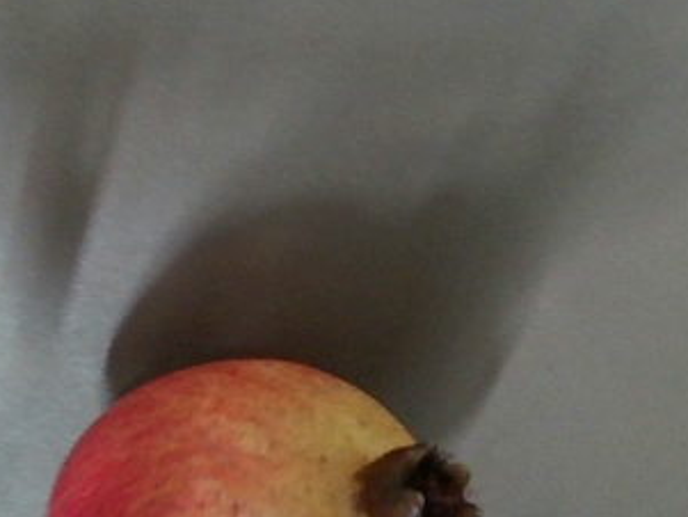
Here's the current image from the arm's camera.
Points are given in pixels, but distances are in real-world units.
the spot at pixel 133,353 to the spot at pixel 126,268 dist: 19 mm
Distance (the spot at pixel 94,264, the spot at pixel 56,271): 8 mm
the spot at pixel 94,264 range from camera: 166 mm
